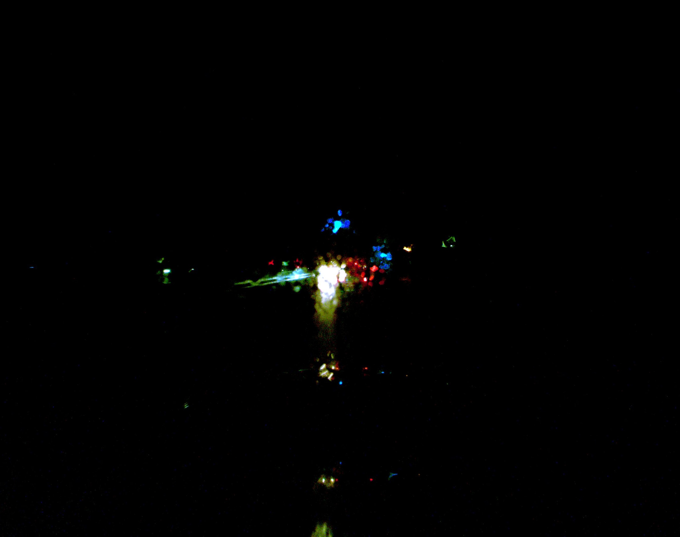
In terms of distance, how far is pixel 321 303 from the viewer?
10852mm

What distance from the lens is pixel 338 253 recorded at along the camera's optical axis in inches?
500

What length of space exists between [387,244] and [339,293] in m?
11.6

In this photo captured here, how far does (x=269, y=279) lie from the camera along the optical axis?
4603 centimetres

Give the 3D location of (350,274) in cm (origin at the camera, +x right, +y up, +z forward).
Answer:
(30, -36, 1262)

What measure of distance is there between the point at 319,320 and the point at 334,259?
5.38m

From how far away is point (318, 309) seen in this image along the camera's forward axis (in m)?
9.29

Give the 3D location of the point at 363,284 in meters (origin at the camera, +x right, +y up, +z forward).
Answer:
(0.93, -0.88, 12.56)

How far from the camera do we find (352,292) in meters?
12.5

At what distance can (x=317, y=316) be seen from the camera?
799 centimetres

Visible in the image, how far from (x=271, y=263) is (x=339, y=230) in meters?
26.7

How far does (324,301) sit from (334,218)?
1306 cm

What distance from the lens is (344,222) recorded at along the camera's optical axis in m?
23.1

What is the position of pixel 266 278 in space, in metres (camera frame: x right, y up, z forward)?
(-14.13, -1.97, 45.97)

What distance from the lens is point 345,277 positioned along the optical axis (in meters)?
12.6

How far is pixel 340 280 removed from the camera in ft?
41.4
